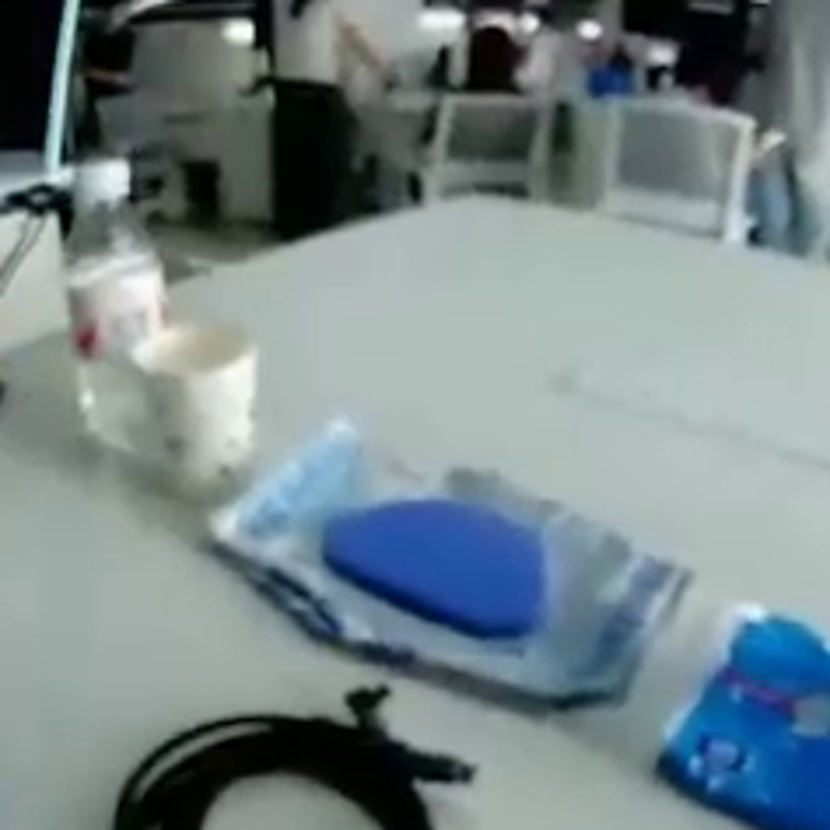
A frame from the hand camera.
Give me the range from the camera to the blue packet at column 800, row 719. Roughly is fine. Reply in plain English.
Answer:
240mm or so.
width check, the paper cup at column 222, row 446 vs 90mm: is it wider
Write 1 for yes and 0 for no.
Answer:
0
